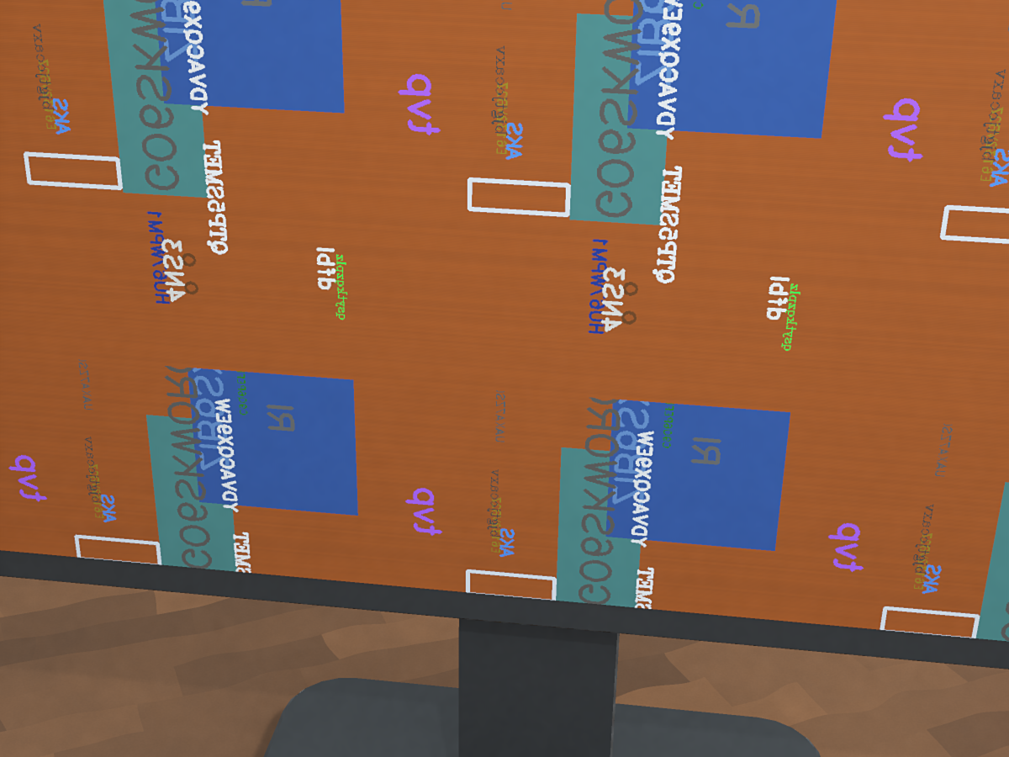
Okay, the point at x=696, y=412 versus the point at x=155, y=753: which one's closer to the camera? Of the point at x=696, y=412 and the point at x=155, y=753, the shallower in depth is the point at x=696, y=412.
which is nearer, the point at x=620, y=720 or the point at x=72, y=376 Between the point at x=620, y=720 and the point at x=72, y=376, the one closer to the camera is the point at x=72, y=376.
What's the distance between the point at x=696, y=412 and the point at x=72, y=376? The 3D distance between the point at x=696, y=412 and the point at x=72, y=376 comes to 20.1 cm.
